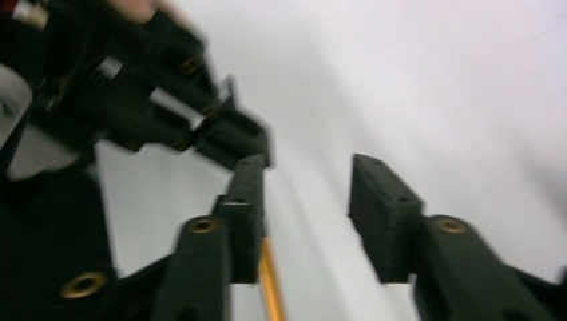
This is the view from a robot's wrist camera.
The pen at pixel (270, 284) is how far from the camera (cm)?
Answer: 18.9 centimetres
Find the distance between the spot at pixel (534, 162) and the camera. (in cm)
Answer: 19.9 centimetres
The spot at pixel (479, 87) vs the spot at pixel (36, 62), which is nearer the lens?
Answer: the spot at pixel (36, 62)
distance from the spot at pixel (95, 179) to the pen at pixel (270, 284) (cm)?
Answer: 17.7 centimetres
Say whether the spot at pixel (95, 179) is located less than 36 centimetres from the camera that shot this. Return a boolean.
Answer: true
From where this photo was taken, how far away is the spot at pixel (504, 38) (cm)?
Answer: 23.8 centimetres
